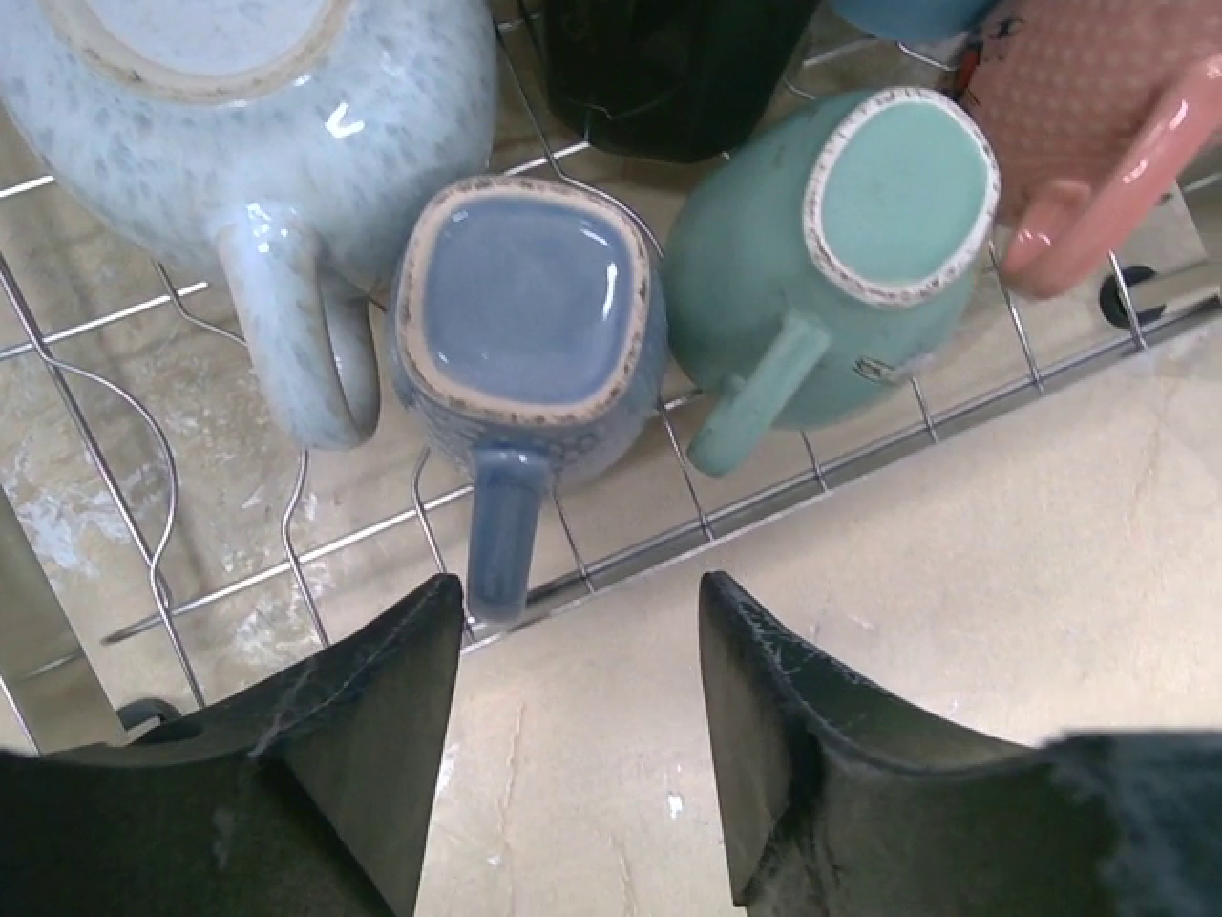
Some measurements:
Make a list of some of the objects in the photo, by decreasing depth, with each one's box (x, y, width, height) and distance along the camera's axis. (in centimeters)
- metal wire dish rack: [0, 2, 1216, 747]; 26.4 cm
- black cup: [544, 0, 277, 162]; 18.2 cm
- pink mug: [957, 0, 265, 298]; 17.0 cm
- green mug: [663, 88, 338, 388]; 16.2 cm
- light blue speckled mug: [0, 0, 496, 449]; 13.1 cm
- light blue speckled mug: [388, 178, 280, 445]; 12.8 cm

